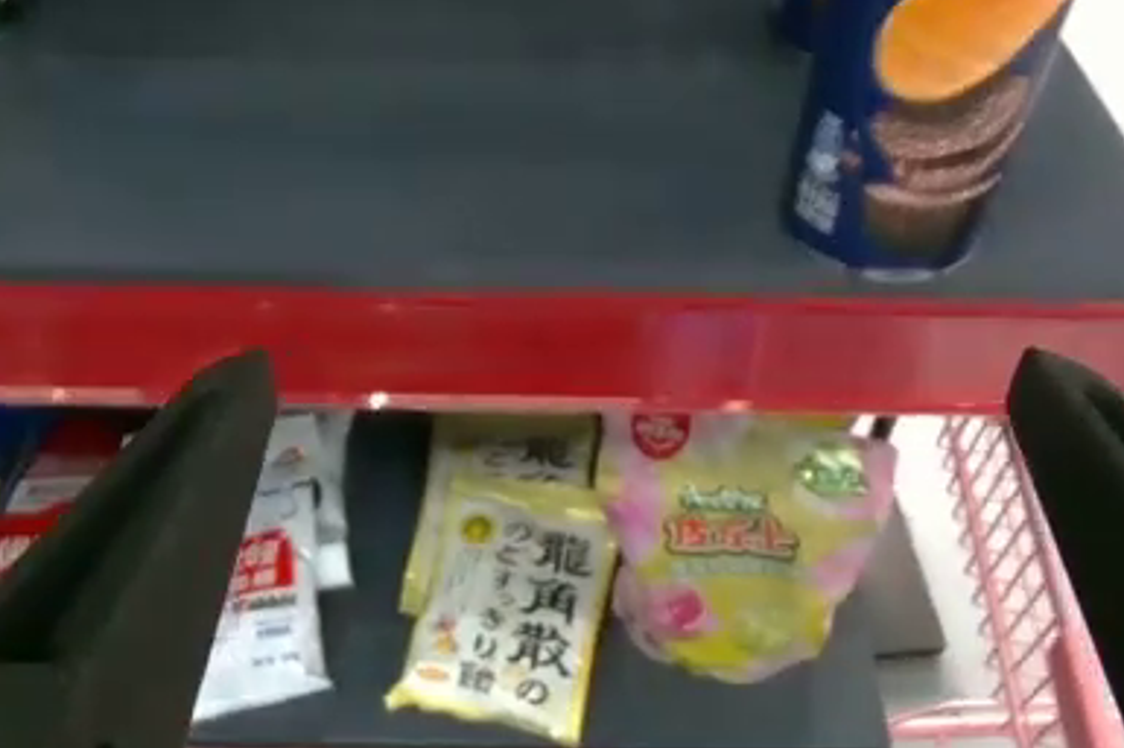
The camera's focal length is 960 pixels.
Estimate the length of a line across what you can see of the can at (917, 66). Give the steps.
Real size ≈ 6.1 cm
Edge pixels: (820, 45), (1036, 92)
Apparent size = sqrt((1036 - 820)^2 + (92 - 45)^2) = 221 px
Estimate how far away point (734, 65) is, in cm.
40.3
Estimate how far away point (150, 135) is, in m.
0.365
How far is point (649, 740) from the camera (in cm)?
67.7
